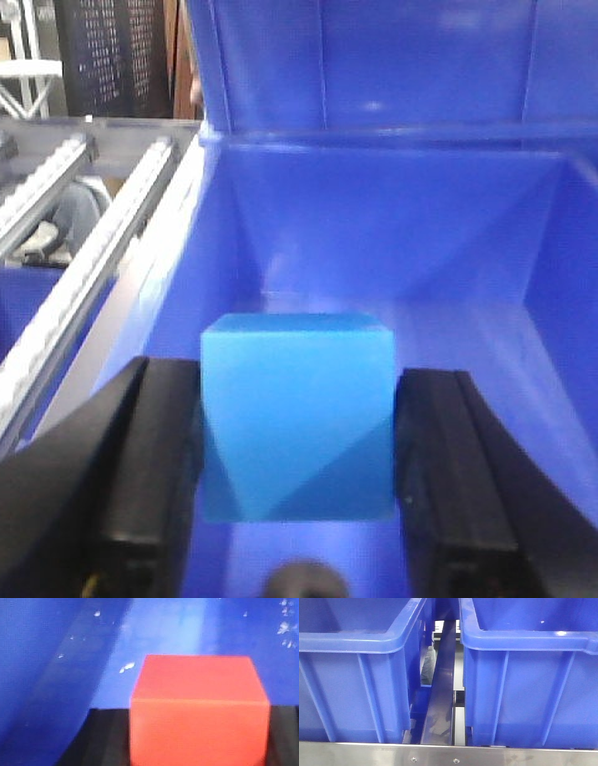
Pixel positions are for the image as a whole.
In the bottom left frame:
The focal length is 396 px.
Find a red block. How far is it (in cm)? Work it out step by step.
Position in the image: (199, 733)
Edges: (130, 735), (267, 738)
Size in pixels = √((267 − 130)² + (738 − 735)²) = 137 px
Actual size ≈ 3.6 cm
Distance from the camera = focal length × actual size / size in pixels = 396 × 3.6 / 137 = 10.4 cm
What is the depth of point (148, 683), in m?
0.11
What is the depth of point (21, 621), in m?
0.43
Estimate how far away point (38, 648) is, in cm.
47.2
